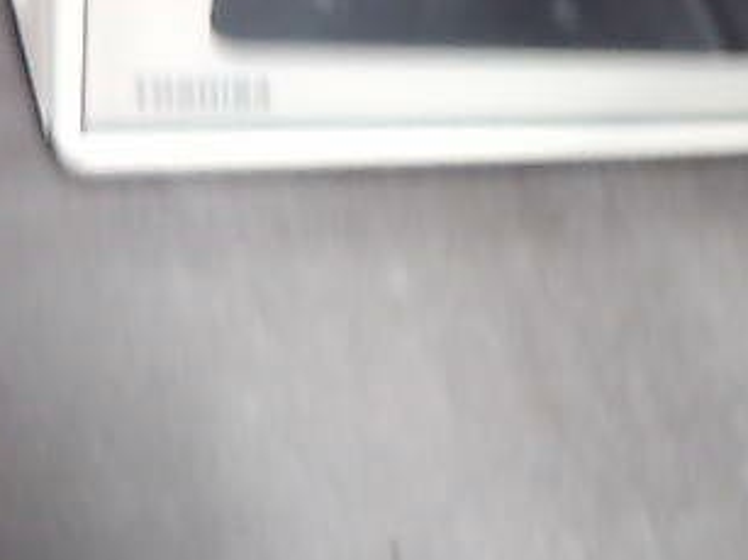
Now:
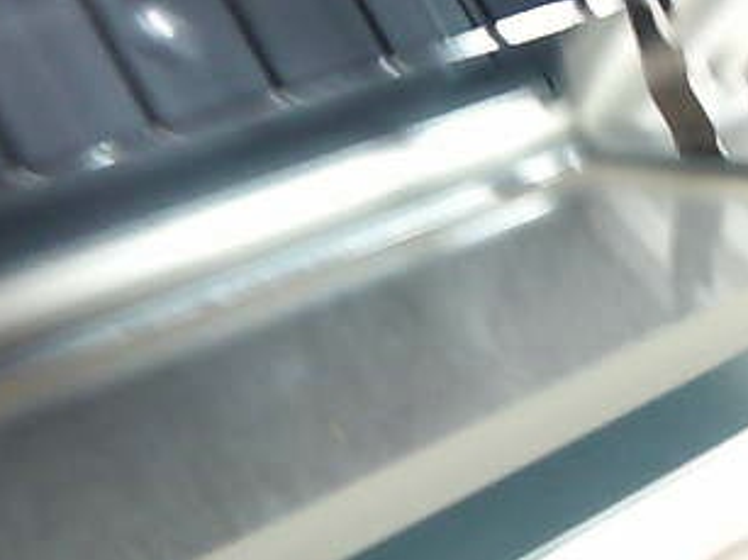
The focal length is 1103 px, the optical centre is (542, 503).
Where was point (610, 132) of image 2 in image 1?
out of view
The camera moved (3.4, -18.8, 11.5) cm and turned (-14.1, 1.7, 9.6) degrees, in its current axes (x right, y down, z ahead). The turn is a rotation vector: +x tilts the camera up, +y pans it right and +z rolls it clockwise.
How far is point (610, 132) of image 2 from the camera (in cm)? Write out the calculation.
Match in image 1: out of view, so can't triangulate
Estimated depth ≈ 28.4 cm
